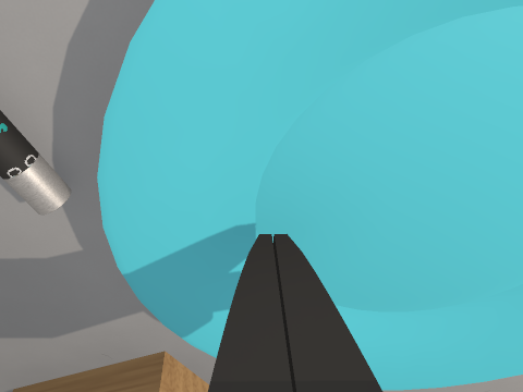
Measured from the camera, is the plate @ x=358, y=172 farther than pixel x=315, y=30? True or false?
True
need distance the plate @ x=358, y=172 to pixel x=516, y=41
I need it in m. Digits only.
0.055
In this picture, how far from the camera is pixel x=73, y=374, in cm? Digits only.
24.0
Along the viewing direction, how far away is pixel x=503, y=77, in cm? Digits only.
11.4
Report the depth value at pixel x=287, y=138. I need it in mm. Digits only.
123
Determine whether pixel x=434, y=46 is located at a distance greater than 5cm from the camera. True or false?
True
